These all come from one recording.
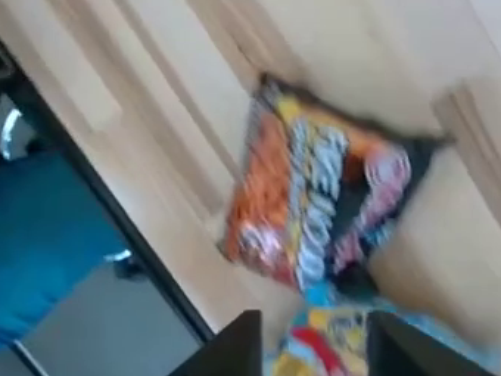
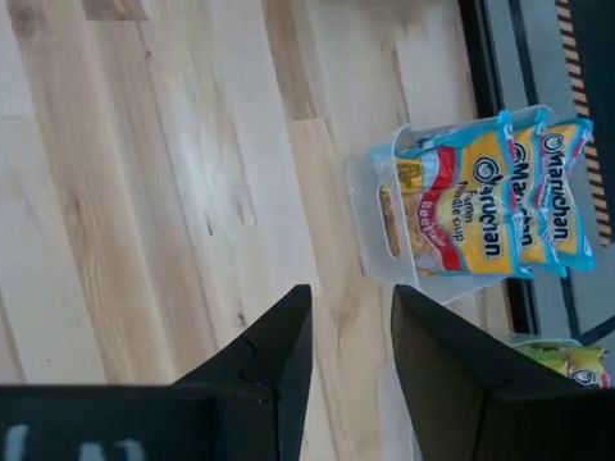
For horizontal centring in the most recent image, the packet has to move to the left.
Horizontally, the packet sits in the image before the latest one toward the right.
